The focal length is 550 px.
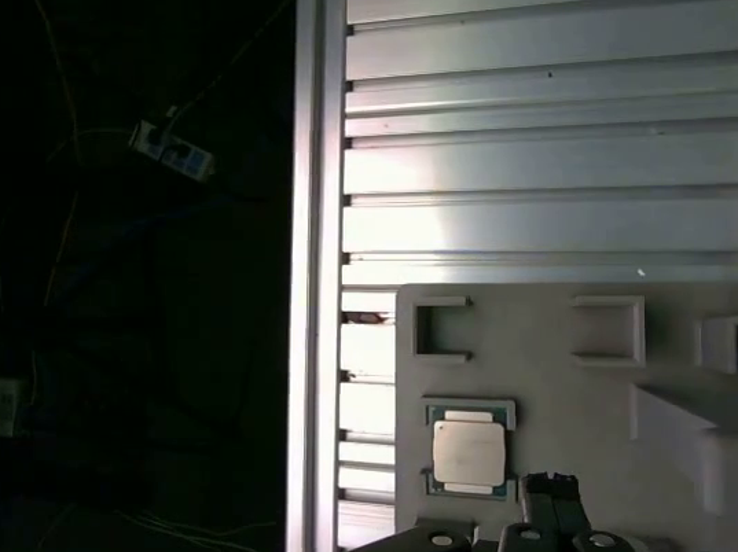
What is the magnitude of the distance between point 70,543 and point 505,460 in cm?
137.6

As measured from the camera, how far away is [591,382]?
321 millimetres

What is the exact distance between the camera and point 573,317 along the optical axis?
1.071 ft

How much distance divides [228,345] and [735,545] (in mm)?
1066

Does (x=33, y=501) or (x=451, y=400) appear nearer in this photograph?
(x=451, y=400)

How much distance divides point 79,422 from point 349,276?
1219 millimetres

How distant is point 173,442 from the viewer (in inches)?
48.96

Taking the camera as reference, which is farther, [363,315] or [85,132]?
[85,132]

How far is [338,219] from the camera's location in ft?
1.21

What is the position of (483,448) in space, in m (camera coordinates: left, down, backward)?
(-0.068, 0.103, -0.323)

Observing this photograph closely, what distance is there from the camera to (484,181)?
1.151ft

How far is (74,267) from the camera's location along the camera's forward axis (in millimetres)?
1330

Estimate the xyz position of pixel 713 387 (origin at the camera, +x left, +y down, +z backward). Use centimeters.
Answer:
(-19.6, 6.4, -30.8)

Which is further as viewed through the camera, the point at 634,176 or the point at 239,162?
the point at 239,162

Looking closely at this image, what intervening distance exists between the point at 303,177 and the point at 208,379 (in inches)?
38.05

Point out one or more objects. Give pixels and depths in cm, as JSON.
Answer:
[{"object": "grey fixture plate", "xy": [584, 409], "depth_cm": 32.1}, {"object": "cpu", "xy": [470, 453], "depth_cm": 32.5}]

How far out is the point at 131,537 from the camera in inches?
49.45

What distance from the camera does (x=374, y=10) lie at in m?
0.38
